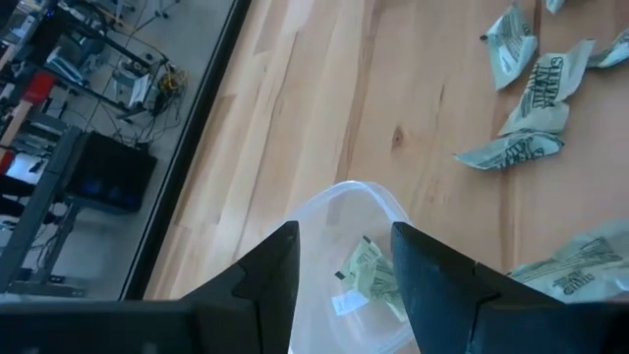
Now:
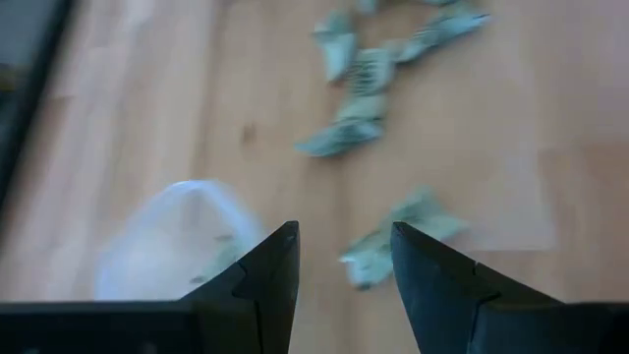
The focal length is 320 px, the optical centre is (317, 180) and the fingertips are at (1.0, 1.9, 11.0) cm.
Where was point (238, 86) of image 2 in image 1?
[391, 91]
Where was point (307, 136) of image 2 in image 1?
[468, 146]
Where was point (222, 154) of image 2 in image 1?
[372, 159]
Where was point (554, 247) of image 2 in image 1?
out of view
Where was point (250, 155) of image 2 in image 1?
[401, 162]
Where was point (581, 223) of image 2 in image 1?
out of view
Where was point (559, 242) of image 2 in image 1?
out of view
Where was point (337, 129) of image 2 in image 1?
[508, 142]
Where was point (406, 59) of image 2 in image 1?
[608, 64]
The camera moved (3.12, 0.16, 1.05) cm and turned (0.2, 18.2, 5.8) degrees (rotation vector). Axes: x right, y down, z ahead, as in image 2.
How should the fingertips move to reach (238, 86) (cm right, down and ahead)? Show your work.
Same point in image 1: (391, 91)
Lens distortion: small
With the camera's turn undone = (391, 91) rotated by (-0.2, -18.2, -5.8) degrees = (279, 92)
Shift in x = 279 - 238 = 41 px
Pixels from centre = 279 - 317 = -38 px
Depth = (focal length × move right - pixels from centre × move ahead) / shift = (320 × 3.12 - (-38) × 1.05) / 41 = (998.4 - (-39.9)) / 41 = 1038.3 / 41 = 25.3 cm
Right of the camera = (x - centre x) × depth / focal length = (238 - 317) × 25.3 / 320 = -6.2 cm
Down from the camera = (y - centre y) × depth / focal length = (86 - 180) × 25.3 / 320 = -7.4 cm
From the fingertips = (right, down, depth) - fingertips = (-6.2, -7.4, 25.3) - (1.0, 1.9, 11.0) = (-7.2, -9.3, 14.3) cm
Would closing now pinch that exact spot? no
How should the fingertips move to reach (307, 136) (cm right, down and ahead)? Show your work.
Same point in image 1: (468, 146)
Lens distortion: small
With the camera's turn undone = (468, 146) rotated by (-0.2, -18.2, -5.8) degrees = (353, 141)
Shift in x = 353 - 307 = 46 px
Pixels from centre = 353 - 317 = 36 px
Depth = (focal length × move right - pixels from centre × move ahead) / shift = (320 × 3.12 - 36 × 1.05) / 46 = (998.4 - 37.8) / 46 = 960.6 / 46 = 20.9 cm
Right of the camera = (x - centre x) × depth / focal length = (307 - 317) × 20.9 / 320 = -0.7 cm
Down from the camera = (y - centre y) × depth / focal length = (136 - 180) × 20.9 / 320 = -2.9 cm
From the fingertips = (right, down, depth) - fingertips = (-0.7, -2.9, 20.9) - (1.0, 1.9, 11.0) = (-1.7, -4.8, 9.9) cm
Would closing now pinch that exact spot? no
